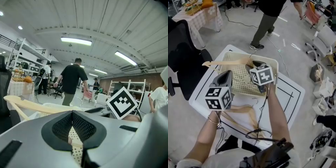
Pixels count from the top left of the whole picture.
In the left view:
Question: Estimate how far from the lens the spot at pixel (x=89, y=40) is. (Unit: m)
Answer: The spot at pixel (x=89, y=40) sits about 1.604 m away.

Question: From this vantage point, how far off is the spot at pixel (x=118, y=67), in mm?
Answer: Close to 3629 mm.

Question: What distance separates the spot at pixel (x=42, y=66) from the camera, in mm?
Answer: I'd say 2151 mm.

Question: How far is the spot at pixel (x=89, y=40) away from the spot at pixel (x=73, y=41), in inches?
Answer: I'd say 22.3 in.

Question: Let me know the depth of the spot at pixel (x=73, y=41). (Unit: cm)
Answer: Somewhere near 167.7 cm.

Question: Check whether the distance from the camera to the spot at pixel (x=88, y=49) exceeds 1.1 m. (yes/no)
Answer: yes

